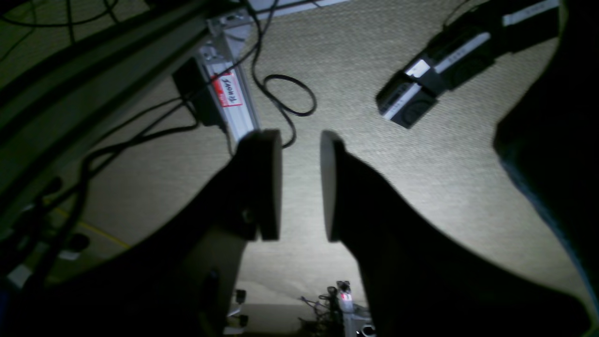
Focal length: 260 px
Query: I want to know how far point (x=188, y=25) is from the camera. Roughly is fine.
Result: 14 inches
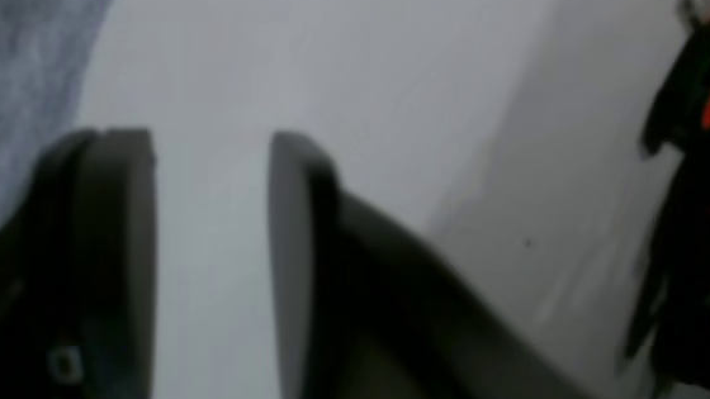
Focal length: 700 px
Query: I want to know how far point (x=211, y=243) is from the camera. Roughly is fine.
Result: 10 inches
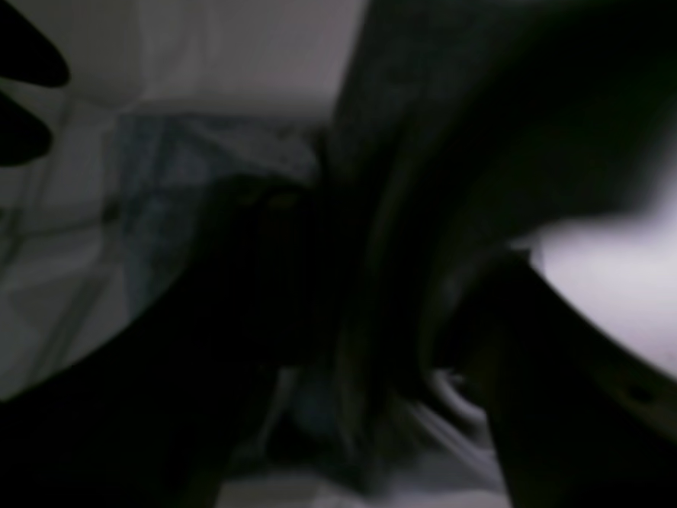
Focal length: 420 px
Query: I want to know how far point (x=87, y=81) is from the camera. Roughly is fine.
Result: 9 inches
